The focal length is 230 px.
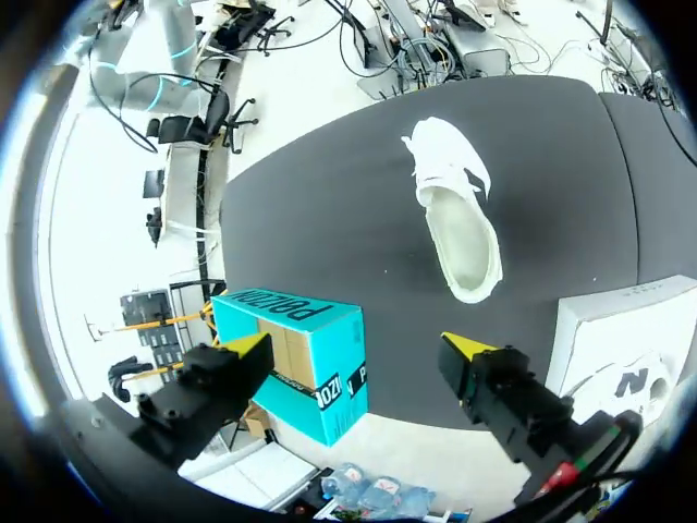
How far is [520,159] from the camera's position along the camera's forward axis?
27.4 cm

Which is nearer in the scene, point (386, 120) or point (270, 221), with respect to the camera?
point (386, 120)

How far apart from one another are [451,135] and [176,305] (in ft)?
10.334

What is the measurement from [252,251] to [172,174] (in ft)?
9.401

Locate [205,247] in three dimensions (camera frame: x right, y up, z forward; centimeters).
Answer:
(-203.7, 11.6, 268.2)

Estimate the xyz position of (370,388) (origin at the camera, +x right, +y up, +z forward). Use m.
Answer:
(0.040, -0.305, 0.467)

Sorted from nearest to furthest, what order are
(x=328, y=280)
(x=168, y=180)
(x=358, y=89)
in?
(x=328, y=280), (x=358, y=89), (x=168, y=180)

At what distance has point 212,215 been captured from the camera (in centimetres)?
249.8

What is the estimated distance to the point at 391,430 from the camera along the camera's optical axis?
132.7 centimetres

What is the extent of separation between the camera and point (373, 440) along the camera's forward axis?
142.6 cm

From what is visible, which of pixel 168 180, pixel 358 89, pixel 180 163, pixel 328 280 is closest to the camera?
pixel 328 280

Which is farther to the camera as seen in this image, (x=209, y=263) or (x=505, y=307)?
(x=209, y=263)

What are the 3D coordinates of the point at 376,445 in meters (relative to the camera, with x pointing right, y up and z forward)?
(0.188, -1.558, 1.411)

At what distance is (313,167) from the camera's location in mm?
509

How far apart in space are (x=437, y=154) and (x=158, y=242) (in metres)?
2.914

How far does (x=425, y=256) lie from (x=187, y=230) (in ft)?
10.241

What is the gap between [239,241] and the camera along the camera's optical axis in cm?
72.0

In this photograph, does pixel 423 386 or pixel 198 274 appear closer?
pixel 423 386

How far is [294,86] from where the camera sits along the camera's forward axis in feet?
5.204

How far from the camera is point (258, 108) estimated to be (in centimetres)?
187.7

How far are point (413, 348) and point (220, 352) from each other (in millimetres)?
400

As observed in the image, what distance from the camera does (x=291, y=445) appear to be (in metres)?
2.148

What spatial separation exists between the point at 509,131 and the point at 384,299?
1.269 ft
